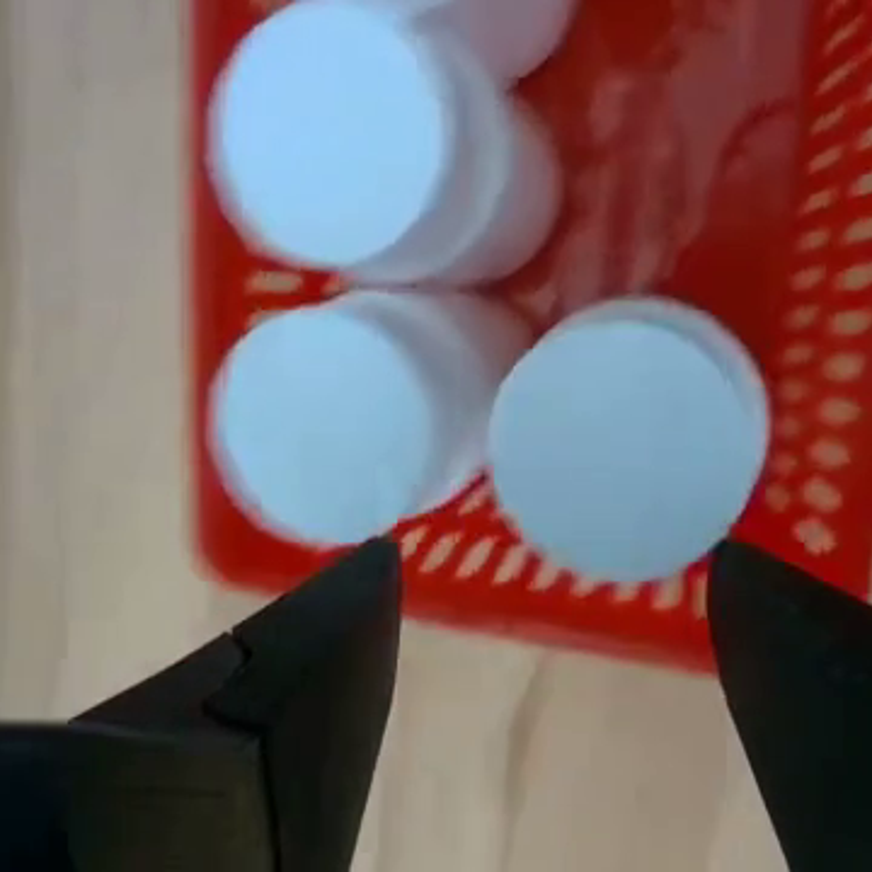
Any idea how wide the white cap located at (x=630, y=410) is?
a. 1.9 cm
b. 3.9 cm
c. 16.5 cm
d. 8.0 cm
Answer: b
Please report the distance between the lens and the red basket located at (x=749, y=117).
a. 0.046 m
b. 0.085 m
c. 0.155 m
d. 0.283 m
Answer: c
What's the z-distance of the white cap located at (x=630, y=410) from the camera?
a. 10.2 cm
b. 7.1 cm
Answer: a
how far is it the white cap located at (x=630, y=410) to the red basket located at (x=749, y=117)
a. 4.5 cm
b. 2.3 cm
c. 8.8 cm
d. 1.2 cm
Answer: c
